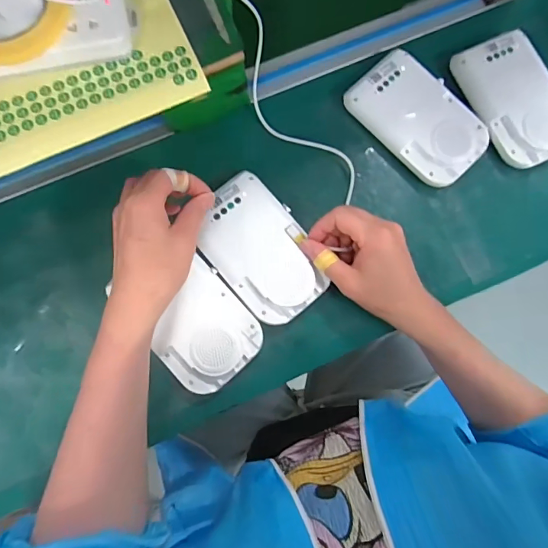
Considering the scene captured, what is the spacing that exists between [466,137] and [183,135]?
308 mm

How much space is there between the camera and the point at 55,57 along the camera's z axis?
0.362m

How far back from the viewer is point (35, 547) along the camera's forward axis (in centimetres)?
34.0

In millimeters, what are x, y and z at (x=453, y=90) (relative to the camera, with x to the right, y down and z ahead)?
(200, -204, 470)

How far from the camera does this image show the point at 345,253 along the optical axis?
0.445m

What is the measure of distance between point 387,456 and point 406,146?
311 mm

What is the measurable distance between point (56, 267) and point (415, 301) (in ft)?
1.218

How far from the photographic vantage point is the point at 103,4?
35.9cm

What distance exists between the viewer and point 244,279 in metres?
0.446

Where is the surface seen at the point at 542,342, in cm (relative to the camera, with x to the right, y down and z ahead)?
(122.9, 31.4, 193.7)

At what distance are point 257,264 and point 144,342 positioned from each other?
5.55 inches

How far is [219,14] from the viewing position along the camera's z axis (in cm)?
38.6

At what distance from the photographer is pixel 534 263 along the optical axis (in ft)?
1.498

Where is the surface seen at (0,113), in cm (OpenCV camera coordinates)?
(-23.0, -13.6, 37.4)

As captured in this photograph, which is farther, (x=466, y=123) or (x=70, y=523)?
(x=466, y=123)

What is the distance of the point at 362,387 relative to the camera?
2.114 ft

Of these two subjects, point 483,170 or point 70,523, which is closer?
point 70,523

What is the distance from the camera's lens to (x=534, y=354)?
198.0 cm

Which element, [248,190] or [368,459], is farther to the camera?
[248,190]

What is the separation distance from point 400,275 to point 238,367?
18.0 cm

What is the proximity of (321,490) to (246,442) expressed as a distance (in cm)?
22.2
